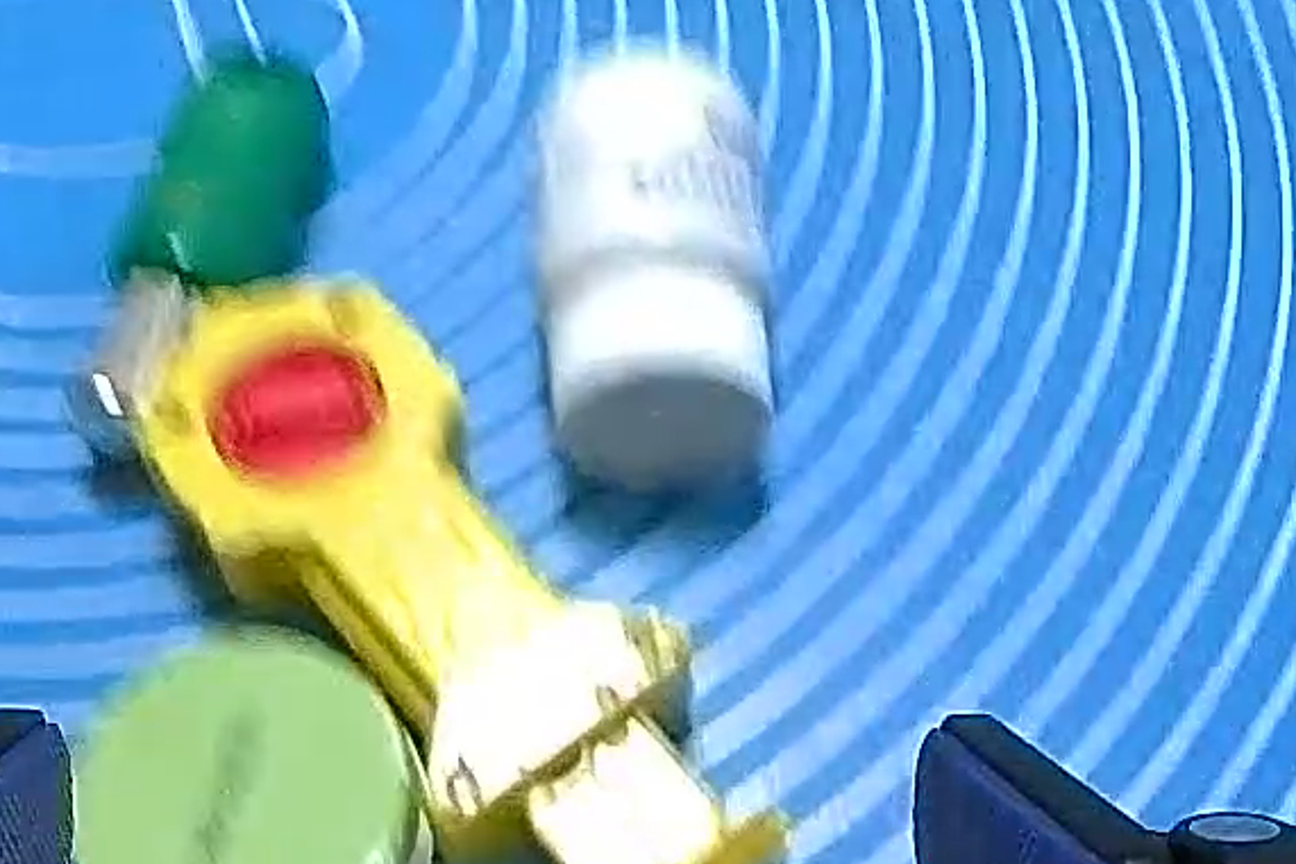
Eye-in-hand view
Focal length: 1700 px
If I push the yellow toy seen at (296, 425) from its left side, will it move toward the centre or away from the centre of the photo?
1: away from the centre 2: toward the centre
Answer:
2
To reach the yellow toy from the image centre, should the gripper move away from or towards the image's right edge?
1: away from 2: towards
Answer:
1
